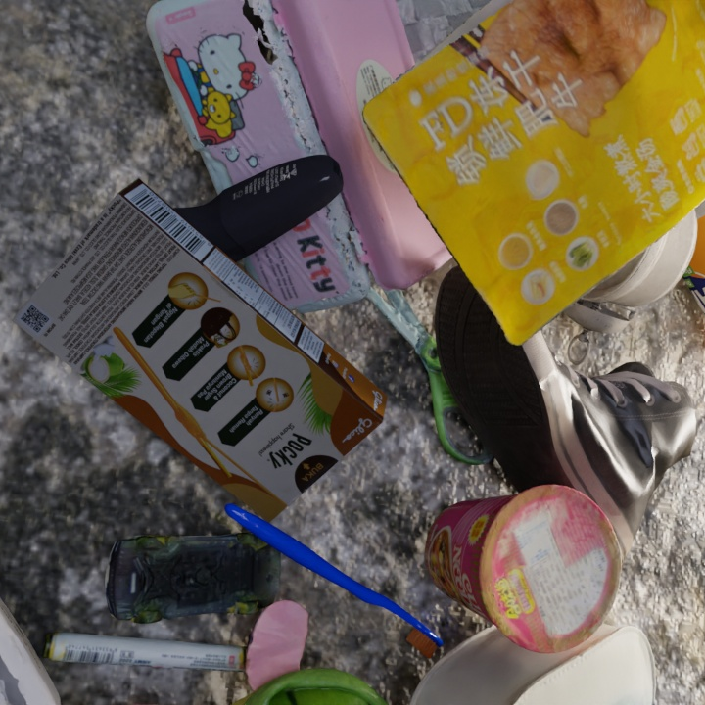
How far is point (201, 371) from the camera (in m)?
0.497
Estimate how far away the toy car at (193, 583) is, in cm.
52.7
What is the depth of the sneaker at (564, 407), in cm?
60.4
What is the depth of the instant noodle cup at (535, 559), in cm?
57.3
